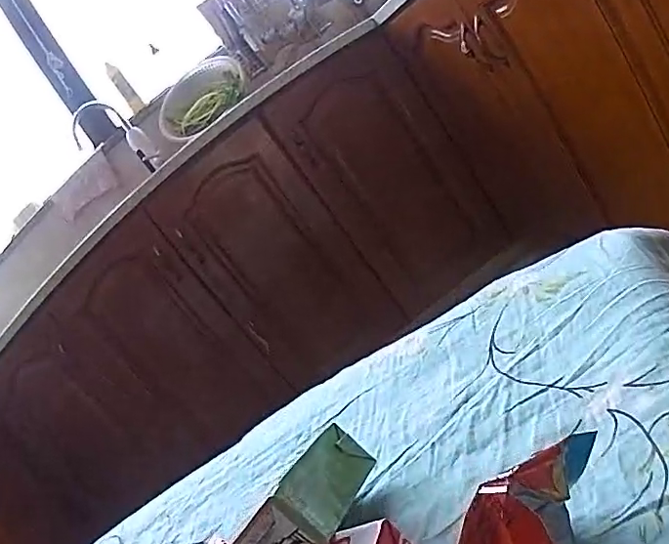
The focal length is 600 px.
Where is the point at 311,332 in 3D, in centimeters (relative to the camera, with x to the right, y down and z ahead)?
(-5.9, 15.0, 152.8)

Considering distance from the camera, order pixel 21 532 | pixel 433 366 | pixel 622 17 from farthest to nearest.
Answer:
pixel 21 532 → pixel 622 17 → pixel 433 366

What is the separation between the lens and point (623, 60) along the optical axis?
700 millimetres

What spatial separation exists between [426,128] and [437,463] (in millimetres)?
1295

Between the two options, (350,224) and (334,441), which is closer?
(334,441)

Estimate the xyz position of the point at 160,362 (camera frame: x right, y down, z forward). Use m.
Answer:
(-0.449, 0.205, 1.486)

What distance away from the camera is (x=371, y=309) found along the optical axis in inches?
60.71

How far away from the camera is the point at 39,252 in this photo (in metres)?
1.90

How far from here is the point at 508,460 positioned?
0.791 ft

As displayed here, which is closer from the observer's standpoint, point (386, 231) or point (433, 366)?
point (433, 366)

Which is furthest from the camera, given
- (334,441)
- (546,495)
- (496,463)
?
(334,441)

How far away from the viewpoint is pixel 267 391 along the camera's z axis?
1.54 m

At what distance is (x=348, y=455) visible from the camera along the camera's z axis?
0.928 ft

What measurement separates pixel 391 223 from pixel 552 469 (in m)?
1.36

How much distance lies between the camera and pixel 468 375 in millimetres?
322

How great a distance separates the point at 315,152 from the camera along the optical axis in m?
1.46

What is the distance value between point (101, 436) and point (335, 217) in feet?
2.70

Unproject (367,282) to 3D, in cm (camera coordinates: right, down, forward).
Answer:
(8.4, 2.8, 152.7)

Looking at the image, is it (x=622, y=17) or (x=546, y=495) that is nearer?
(x=546, y=495)

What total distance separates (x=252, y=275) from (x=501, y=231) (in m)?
0.65

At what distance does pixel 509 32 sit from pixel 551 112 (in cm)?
16.0

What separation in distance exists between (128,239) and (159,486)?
648mm

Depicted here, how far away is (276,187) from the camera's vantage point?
57.54 inches
